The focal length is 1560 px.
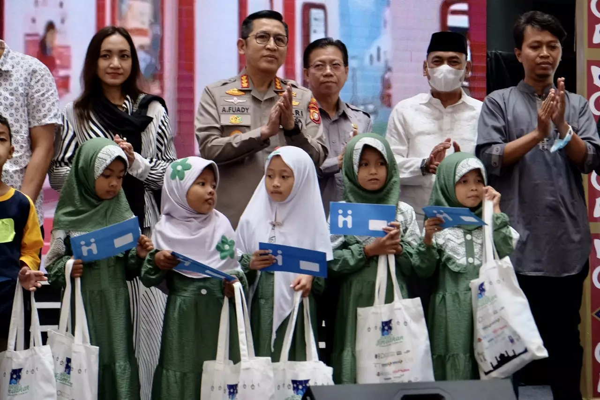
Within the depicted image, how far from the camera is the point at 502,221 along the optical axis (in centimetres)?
731

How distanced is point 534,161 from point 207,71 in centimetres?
292

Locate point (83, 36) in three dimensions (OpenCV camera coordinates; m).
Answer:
(-1.42, -1.07, 10.23)

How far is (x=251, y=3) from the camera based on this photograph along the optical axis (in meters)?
10.6

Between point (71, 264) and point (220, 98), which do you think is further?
point (220, 98)

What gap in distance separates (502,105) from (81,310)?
301cm

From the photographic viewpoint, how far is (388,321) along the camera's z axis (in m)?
6.87

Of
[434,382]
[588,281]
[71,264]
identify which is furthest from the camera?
[588,281]

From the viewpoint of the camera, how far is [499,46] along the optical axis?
11.4 metres

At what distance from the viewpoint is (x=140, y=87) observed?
838cm

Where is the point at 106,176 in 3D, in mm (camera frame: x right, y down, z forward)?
(-875, -108, 7055)

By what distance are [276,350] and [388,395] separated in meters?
1.64

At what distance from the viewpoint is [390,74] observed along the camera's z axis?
10922 millimetres

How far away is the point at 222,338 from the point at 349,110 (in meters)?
3.26

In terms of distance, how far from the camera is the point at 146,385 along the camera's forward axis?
26.7 ft

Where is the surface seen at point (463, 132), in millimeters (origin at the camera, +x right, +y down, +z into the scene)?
(918, -382, 8781)

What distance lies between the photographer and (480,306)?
691cm

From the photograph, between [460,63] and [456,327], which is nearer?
[456,327]

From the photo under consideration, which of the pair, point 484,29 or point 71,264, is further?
point 484,29

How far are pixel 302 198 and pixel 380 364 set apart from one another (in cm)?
92

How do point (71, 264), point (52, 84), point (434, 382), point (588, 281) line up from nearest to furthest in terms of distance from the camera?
1. point (434, 382)
2. point (71, 264)
3. point (52, 84)
4. point (588, 281)

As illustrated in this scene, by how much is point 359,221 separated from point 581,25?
11.8 feet

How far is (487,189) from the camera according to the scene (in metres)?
7.37
